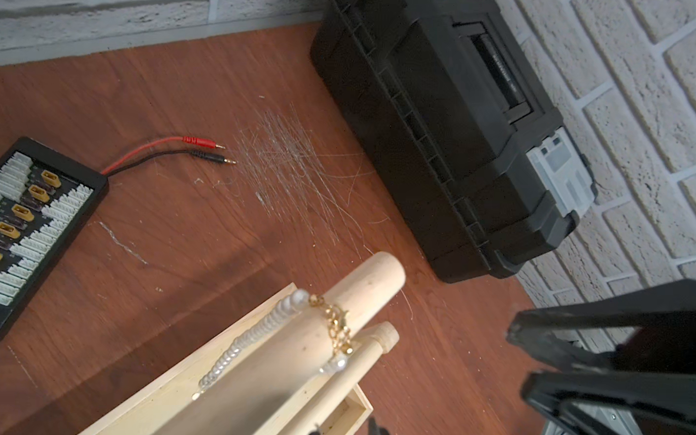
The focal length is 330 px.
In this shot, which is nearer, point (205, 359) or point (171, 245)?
point (205, 359)

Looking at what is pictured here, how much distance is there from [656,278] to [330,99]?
0.557 meters

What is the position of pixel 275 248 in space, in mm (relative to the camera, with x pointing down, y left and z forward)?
(36, 83, 380)

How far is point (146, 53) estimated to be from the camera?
0.394 m

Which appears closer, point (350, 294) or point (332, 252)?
point (350, 294)

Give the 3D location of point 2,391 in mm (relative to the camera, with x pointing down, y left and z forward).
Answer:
(119, 251, 231)

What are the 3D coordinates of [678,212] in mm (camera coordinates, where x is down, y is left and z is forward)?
(-5, -452, 451)

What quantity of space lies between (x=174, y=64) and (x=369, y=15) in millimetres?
236

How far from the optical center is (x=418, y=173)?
44.5 cm

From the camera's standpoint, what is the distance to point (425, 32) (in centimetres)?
38.5

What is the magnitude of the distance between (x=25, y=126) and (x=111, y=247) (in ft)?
0.410

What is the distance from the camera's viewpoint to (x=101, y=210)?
30.9 centimetres

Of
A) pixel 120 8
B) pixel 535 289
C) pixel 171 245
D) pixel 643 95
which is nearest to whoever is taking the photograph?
pixel 171 245

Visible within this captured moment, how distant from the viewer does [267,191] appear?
0.402 metres

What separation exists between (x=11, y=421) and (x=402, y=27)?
0.483 m

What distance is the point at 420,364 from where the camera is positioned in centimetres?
42.1

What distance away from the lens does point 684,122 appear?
1.372 ft

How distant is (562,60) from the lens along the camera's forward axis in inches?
18.98

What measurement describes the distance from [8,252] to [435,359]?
1.471 ft

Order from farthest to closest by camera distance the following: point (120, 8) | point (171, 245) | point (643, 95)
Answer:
point (643, 95), point (120, 8), point (171, 245)

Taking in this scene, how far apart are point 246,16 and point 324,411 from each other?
1.706 ft

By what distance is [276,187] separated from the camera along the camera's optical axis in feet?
1.350

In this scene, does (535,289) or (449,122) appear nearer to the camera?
(449,122)
